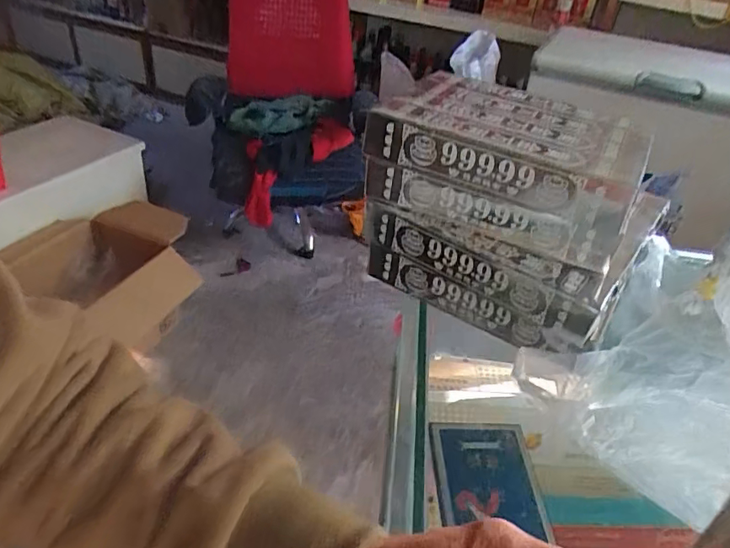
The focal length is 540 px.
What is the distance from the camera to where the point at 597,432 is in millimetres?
419

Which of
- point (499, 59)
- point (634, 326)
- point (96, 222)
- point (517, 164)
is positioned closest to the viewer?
point (517, 164)

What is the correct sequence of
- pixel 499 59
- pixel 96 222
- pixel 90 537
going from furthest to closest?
pixel 499 59 > pixel 96 222 > pixel 90 537

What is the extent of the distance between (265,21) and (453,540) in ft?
6.42

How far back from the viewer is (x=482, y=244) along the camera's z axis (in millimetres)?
489

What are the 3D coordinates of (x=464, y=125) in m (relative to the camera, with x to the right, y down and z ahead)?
(0.086, -0.129, 0.465)

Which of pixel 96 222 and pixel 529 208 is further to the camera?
pixel 96 222

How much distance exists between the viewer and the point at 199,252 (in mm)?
2037

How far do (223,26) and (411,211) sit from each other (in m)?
2.28

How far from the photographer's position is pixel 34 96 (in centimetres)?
179.4

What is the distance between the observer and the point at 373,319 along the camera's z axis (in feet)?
6.20

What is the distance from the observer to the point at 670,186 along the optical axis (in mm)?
1744

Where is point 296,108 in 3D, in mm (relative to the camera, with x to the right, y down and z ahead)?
(-234, -564, 1828)

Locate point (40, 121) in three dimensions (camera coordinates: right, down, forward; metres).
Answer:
(-1.081, -0.506, 1.786)

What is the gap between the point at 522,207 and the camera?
46.6 cm

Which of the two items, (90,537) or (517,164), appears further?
(517,164)

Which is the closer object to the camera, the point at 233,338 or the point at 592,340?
the point at 592,340

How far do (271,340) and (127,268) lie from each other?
508 millimetres

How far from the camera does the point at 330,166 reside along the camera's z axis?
1591 mm

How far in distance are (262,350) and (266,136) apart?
70.4 cm

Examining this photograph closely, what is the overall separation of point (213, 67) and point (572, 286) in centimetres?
247.7

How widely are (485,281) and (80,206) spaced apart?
166.2 centimetres

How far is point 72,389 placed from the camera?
11.53 inches
